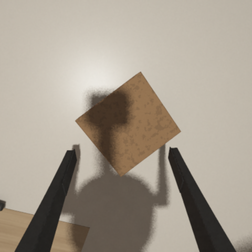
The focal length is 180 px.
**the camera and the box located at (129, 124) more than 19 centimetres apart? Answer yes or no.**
No

